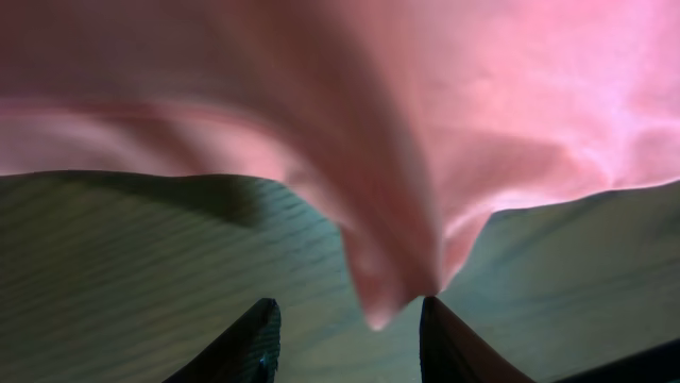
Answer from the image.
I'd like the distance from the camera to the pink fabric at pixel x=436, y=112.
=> About 9.7cm
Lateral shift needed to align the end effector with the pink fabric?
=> Right 2.7cm
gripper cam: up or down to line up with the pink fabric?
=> Up
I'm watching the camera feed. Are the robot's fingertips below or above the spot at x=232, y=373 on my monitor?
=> Above
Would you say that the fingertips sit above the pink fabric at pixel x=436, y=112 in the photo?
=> No
